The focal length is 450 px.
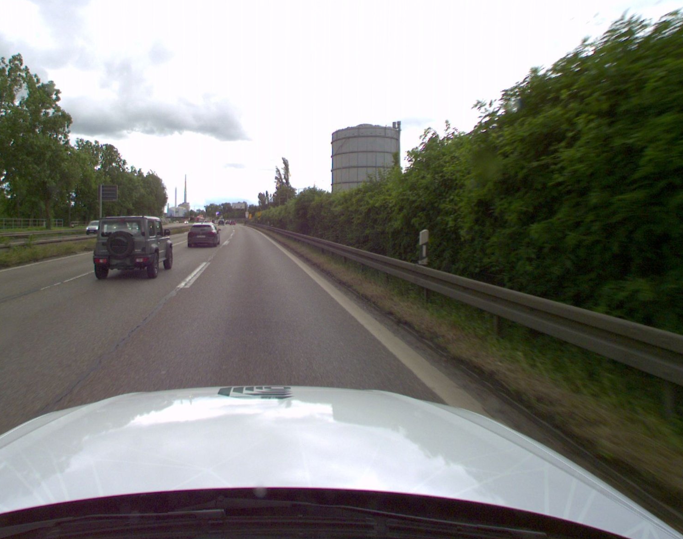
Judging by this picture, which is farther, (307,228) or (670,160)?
(307,228)

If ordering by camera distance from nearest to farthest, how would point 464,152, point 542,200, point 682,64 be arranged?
1. point 682,64
2. point 542,200
3. point 464,152

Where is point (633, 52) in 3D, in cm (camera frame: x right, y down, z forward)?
(244, -187, 426)

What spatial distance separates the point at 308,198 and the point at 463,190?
63.3 ft

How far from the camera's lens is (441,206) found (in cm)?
768

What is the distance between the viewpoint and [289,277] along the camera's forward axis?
476 inches

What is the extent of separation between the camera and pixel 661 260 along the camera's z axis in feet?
13.8

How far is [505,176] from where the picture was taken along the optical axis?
220 inches

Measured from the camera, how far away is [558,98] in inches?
205

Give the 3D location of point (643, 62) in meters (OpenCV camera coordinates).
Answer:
(2.38, -1.69, 4.05)

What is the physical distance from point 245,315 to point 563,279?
424 centimetres

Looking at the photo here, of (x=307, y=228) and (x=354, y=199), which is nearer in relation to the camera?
(x=354, y=199)

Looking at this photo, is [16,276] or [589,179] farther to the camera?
[16,276]

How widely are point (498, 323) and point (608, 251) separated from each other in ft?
5.02

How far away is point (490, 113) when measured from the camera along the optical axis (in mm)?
6076

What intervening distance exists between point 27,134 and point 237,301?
36.9 meters

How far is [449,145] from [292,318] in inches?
153

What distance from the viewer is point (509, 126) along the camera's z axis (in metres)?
5.22

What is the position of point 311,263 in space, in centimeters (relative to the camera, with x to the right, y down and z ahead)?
(-116, -21, 1553)

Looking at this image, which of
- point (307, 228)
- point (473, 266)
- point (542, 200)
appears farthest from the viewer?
point (307, 228)

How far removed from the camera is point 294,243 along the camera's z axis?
25.3 m

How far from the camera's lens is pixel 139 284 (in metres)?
10.1

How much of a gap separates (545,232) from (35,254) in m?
17.9
